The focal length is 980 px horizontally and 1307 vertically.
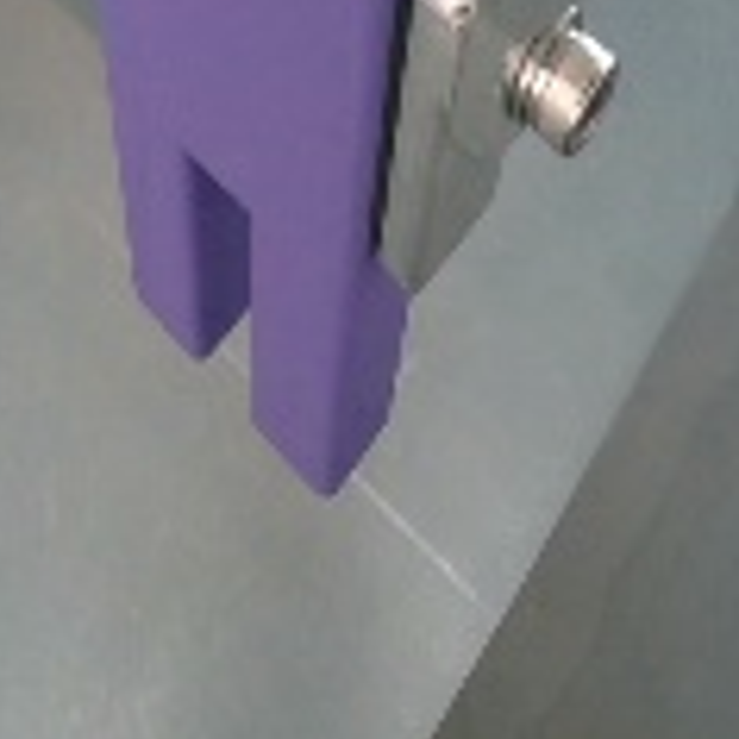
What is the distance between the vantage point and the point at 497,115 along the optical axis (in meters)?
0.112

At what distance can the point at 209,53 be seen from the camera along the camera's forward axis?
0.432ft

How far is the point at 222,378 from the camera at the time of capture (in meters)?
0.353

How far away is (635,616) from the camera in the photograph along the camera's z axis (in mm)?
286

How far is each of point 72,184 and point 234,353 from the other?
0.091 m

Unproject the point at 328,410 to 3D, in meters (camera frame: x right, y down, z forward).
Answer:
(-0.007, 0.005, 0.168)

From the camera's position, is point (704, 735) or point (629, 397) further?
point (629, 397)

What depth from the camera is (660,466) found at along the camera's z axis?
1.052 feet

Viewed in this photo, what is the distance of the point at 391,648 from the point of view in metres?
0.321

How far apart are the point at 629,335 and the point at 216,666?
0.575ft

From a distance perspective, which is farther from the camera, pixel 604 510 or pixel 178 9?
pixel 604 510

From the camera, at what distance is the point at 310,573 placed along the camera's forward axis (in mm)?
328

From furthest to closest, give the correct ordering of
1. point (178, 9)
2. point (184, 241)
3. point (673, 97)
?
point (673, 97) → point (184, 241) → point (178, 9)

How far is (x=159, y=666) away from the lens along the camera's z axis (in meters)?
0.312

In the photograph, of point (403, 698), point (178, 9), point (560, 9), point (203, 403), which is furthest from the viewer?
point (203, 403)

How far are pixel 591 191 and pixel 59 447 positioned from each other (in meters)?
0.219

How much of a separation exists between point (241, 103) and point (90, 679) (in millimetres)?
214

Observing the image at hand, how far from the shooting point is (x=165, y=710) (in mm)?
307

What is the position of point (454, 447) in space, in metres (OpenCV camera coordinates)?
(0.028, 0.020, 0.351)

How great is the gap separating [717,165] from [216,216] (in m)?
0.292

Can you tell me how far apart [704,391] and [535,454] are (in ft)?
0.186

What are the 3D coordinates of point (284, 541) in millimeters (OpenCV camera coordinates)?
(-29, 43, 332)

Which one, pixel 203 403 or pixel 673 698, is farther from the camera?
pixel 203 403
